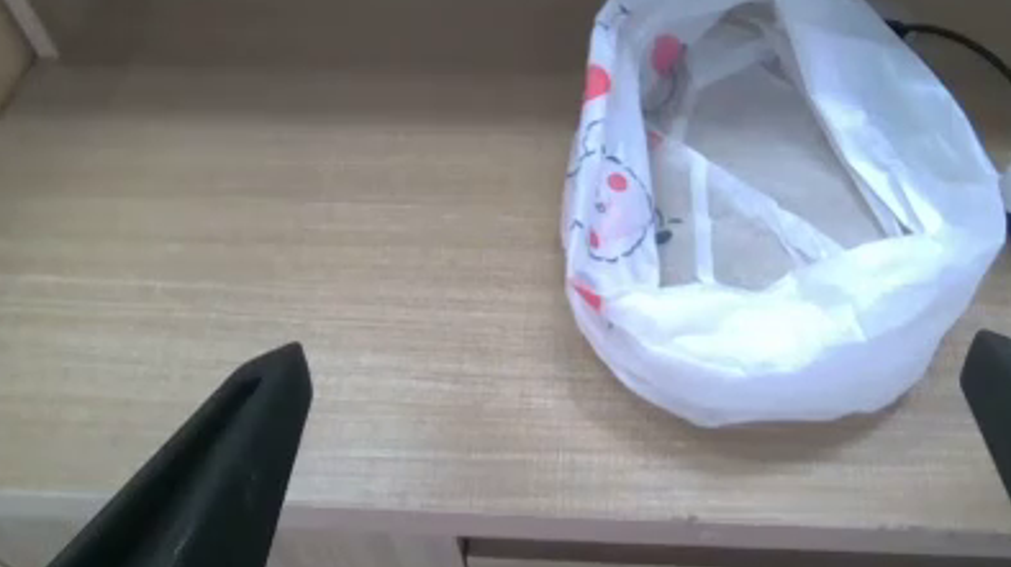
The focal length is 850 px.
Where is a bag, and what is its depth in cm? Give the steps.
Pixel: (786, 211)
Endpoints: (594, 32), (917, 376)
Size in the image = sqrt((917 - 594)^2 + (376 - 32)^2) = 472 px
True size ≈ 25.4 cm
Depth = focal length * true size / size in the image = 850 * 25.4 / 472 = 45.7 cm
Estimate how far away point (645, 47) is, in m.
0.527
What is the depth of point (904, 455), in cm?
40.8
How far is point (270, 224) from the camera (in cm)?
48.4
